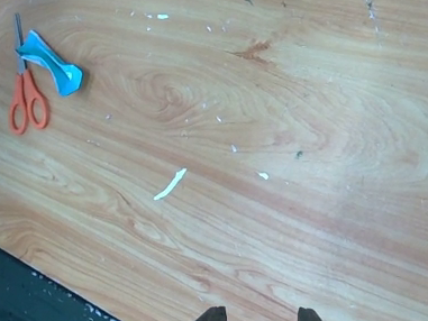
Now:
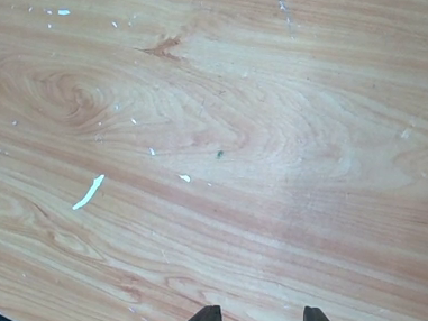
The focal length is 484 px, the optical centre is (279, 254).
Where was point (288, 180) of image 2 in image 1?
[364, 182]
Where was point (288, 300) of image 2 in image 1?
[354, 299]
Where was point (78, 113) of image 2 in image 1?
[167, 110]
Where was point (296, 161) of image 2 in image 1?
[373, 164]
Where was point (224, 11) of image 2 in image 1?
[314, 19]
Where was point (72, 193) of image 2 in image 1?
[155, 184]
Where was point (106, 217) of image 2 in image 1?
[184, 208]
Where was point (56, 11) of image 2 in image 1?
[156, 15]
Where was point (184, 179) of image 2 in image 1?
[263, 176]
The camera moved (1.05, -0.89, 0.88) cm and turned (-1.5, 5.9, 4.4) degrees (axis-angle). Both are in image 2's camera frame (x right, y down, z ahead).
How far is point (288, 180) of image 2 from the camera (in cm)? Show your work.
In image 1: (364, 182)
Lens distortion: small
Without the rotation = (364, 182) rotated by (1.5, -5.9, -4.4) degrees = (307, 166)
Parallax in x = 307 − 288 = 19 px
Pixels from centre = 307 − 279 = 28 px
Depth = (focal length × move right − pixels from centre × move ahead) / parallax = (484 × 1.05 − 28 × 0.88) / 19 = (508.2 − 24.64) / 19 = 483.56 / 19 = 25.5 cm
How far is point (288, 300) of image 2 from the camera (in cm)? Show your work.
In image 1: (354, 299)
Lens distortion: small
Without the rotation = (354, 299) rotated by (1.5, -5.9, -4.4) degrees = (306, 282)
Parallax in x = 306 − 288 = 18 px
Pixels from centre = 306 − 279 = 27 px
Depth = (focal length × move right − pixels from centre × move ahead) / parallax = (484 × 1.05 − 27 × 0.88) / 18 = (508.2 − 23.76) / 18 = 484.44 / 18 = 26.9 cm
